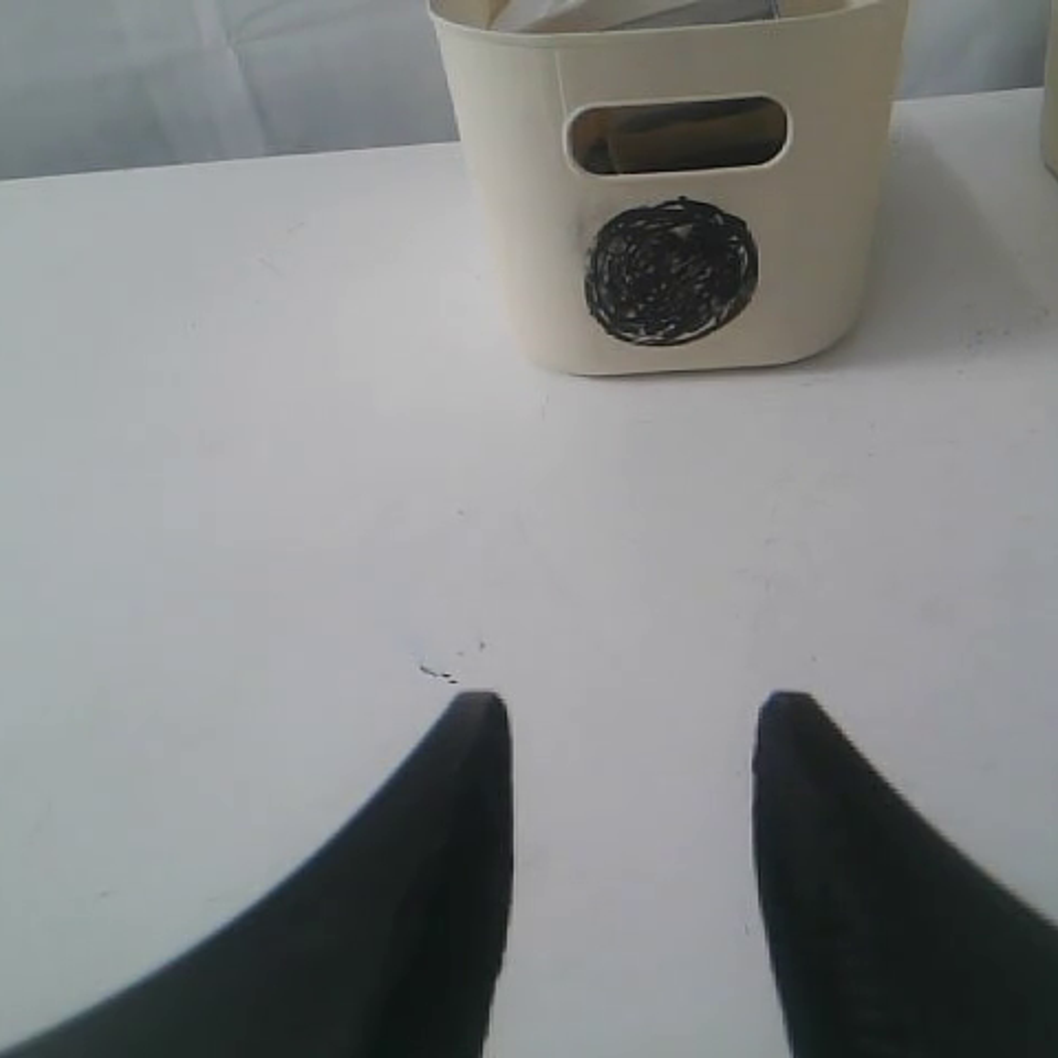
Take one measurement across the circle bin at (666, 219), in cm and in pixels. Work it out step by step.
True span ≈ 13.8 cm
Opposite edges: (477, 187), (880, 187)
Span in pixels = 880 - 477 = 403 px
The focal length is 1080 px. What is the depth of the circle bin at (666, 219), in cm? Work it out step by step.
Distance from the camera = focal length * true span / span in pixels = 1080 * 13.8 / 403 = 37.0 cm
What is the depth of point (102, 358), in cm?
47.5
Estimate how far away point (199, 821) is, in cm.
26.8
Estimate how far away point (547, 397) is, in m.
0.42
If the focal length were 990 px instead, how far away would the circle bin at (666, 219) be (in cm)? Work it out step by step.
Distance from the camera = focal length * true span / span in pixels = 990 * 13.8 / 403 = 33.9 cm
